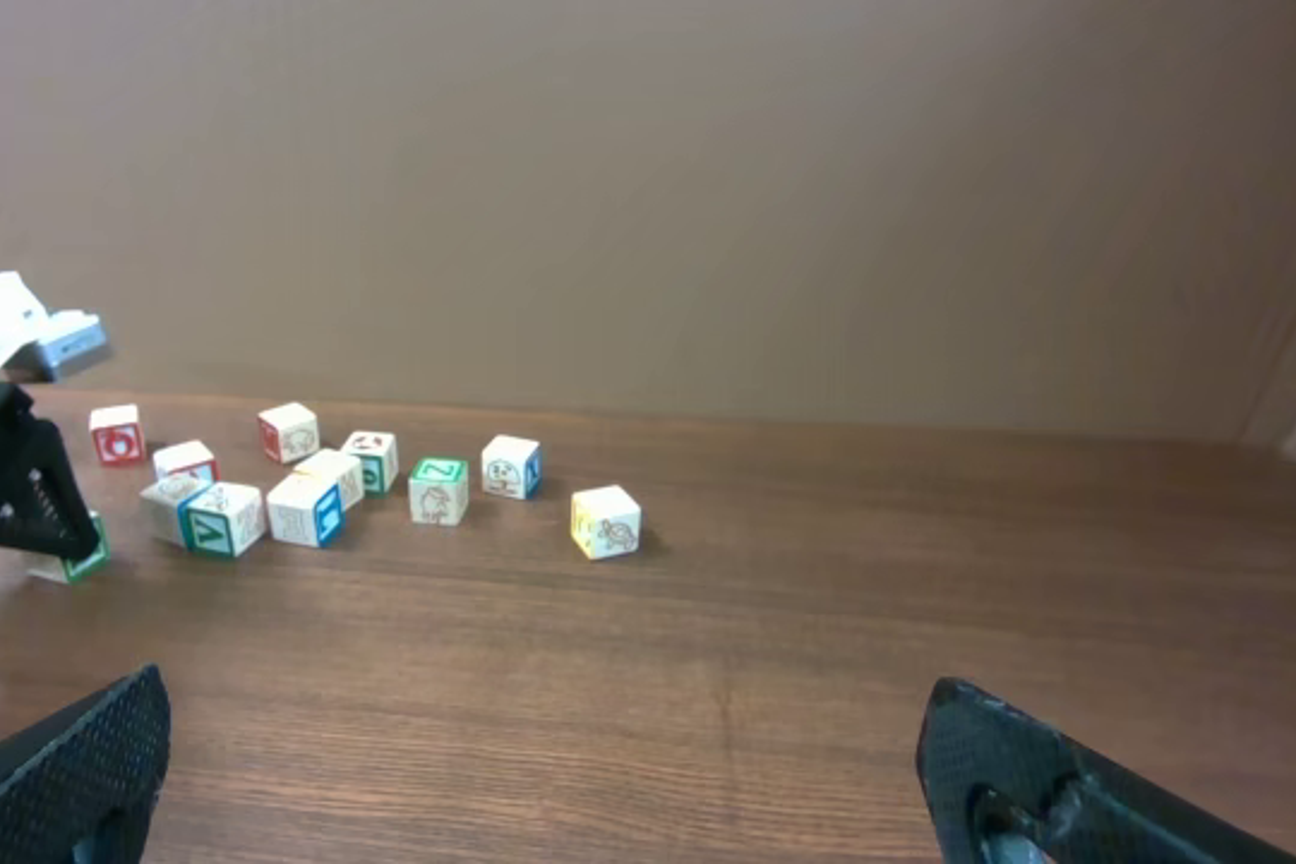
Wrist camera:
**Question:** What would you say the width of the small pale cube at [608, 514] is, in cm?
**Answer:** Best guess: 3.9 centimeters.

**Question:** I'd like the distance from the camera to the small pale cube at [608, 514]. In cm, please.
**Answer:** The camera is 44.2 centimeters from the small pale cube at [608, 514].

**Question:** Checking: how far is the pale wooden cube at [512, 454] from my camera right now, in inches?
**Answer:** Looks like 19.8 inches.

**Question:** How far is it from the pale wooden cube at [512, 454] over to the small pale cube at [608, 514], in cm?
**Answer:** Looks like 9.0 centimeters.

